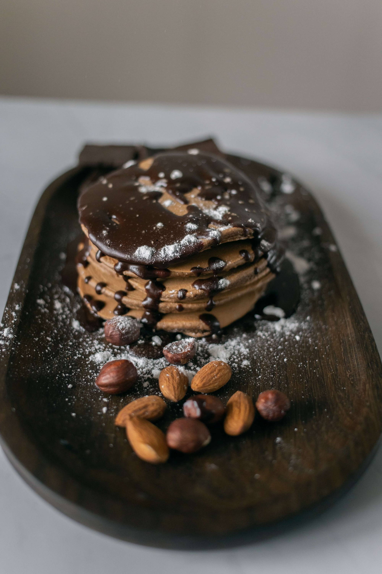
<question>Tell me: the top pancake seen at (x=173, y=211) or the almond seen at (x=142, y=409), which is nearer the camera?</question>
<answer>The almond is closer.</answer>
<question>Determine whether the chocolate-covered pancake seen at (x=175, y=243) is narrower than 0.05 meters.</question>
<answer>no</answer>
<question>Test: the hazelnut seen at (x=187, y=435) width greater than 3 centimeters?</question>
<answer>no</answer>
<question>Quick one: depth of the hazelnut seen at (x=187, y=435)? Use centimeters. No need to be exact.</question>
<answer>Roughly 31 centimeters.</answer>
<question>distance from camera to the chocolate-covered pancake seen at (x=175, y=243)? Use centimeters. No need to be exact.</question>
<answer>I'd say 35 centimeters.</answer>
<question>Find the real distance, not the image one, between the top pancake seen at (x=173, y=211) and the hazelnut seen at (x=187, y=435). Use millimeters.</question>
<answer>approx 118 millimeters</answer>
